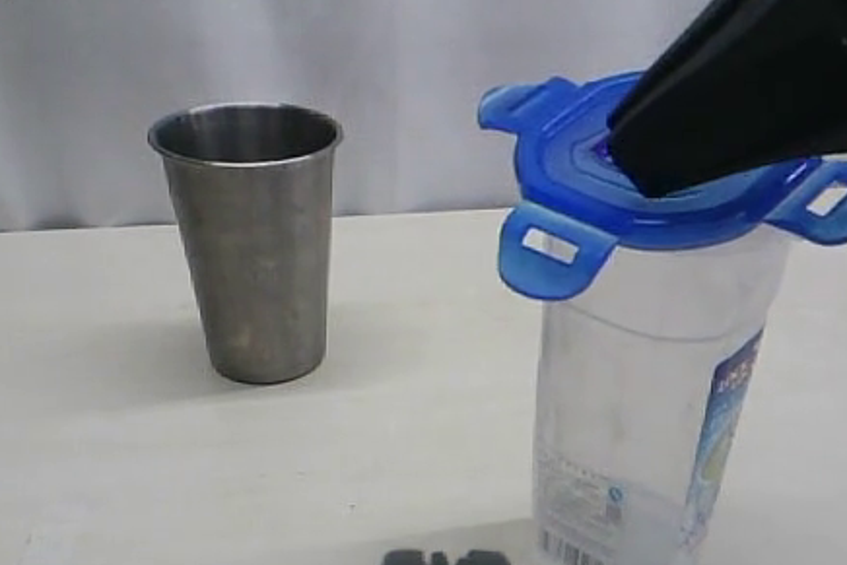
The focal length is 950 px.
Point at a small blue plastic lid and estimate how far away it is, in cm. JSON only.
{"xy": [577, 200], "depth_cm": 26.2}
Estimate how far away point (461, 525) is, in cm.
41.7
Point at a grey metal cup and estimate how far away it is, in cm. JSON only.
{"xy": [251, 167], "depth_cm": 42.6}
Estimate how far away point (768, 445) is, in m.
0.47
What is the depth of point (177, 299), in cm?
58.3
